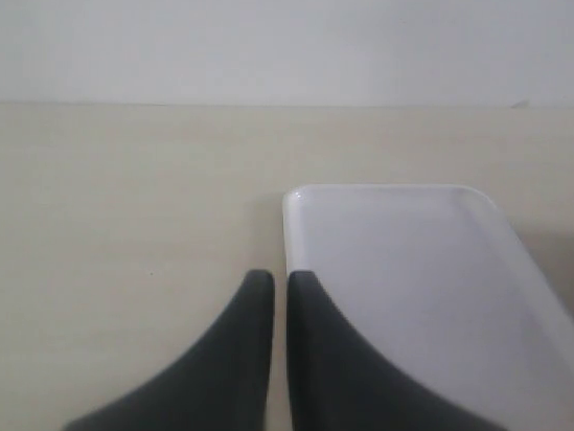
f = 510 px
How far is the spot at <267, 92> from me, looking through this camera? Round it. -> 63 centimetres.
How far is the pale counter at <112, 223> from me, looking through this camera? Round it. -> 44 centimetres.
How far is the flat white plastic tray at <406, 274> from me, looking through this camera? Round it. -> 40 centimetres.
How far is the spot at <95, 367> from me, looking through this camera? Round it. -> 33 centimetres.
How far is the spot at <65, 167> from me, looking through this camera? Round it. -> 50 centimetres.
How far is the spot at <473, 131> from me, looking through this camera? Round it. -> 61 centimetres.
